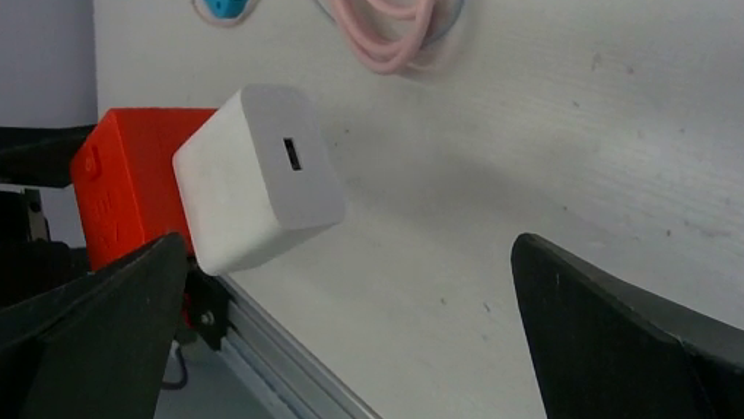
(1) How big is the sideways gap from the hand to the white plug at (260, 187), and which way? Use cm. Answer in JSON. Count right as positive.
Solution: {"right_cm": -2.9}
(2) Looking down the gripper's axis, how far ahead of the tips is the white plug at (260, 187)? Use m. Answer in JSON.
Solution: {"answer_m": 0.034}
